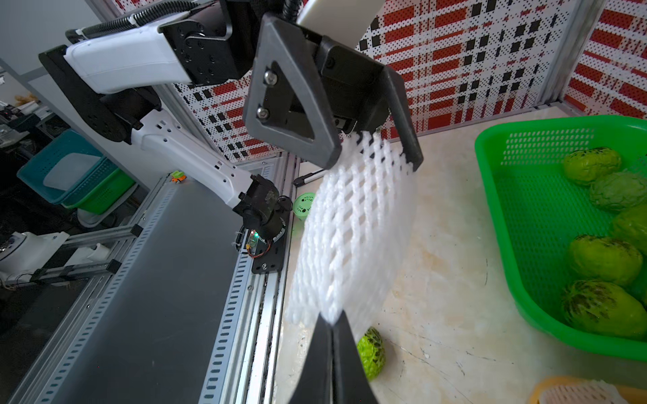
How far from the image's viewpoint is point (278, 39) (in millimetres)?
124

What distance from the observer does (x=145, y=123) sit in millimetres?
356

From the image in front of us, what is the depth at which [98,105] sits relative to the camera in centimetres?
31.9

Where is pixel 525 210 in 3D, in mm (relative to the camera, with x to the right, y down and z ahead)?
(379, 22, 430)

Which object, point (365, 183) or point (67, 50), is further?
point (67, 50)

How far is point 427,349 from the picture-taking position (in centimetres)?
34.5

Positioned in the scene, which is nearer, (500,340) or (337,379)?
(337,379)

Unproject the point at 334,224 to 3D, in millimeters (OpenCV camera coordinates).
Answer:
(4, 11, 102)

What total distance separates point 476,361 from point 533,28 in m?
0.690

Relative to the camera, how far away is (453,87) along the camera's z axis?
63.0cm

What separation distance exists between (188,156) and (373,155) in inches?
15.00

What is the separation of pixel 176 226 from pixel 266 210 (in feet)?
1.324

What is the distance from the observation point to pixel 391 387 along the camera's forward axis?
329 mm

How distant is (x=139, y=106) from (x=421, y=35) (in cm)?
60.3

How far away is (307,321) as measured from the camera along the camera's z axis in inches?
4.25

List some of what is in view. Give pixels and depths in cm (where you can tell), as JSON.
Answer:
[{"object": "white foam net", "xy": [353, 227]}, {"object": "table", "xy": [454, 245], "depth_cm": 43.1}]

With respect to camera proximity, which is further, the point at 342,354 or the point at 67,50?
the point at 67,50

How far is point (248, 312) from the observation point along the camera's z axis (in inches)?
17.78
